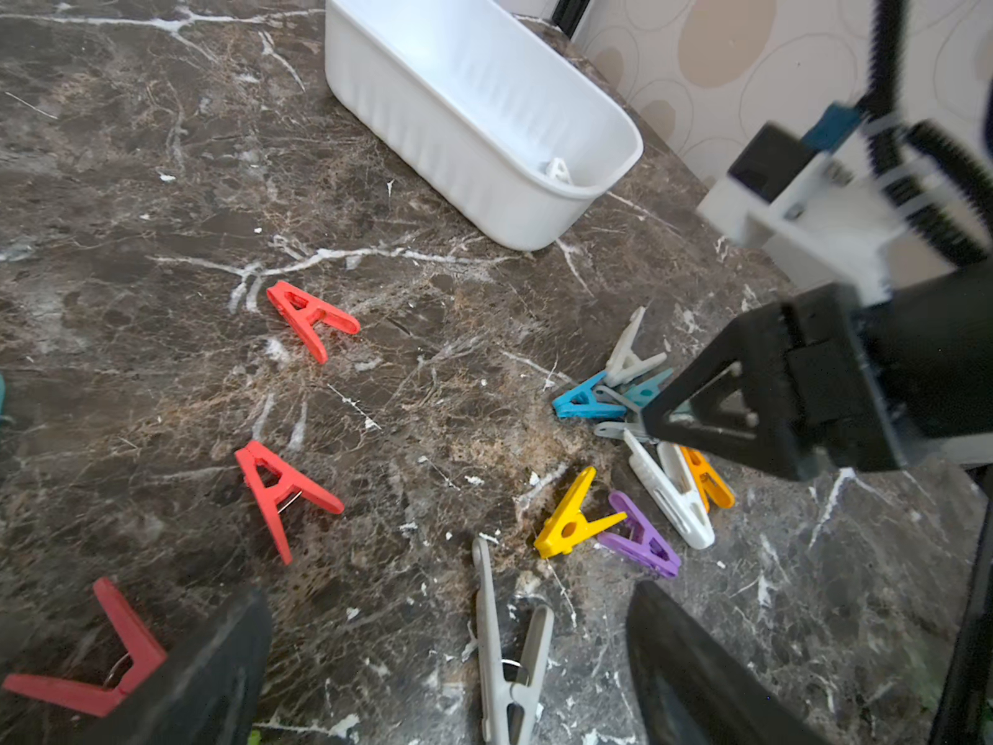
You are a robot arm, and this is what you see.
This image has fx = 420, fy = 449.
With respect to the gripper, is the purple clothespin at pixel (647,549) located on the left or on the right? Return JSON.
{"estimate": "right"}

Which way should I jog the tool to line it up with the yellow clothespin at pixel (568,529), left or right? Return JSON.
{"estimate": "right"}

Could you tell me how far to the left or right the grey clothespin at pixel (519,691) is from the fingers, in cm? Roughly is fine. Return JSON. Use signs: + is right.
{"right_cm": 3}

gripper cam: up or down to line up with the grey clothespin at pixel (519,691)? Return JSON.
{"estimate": "down"}

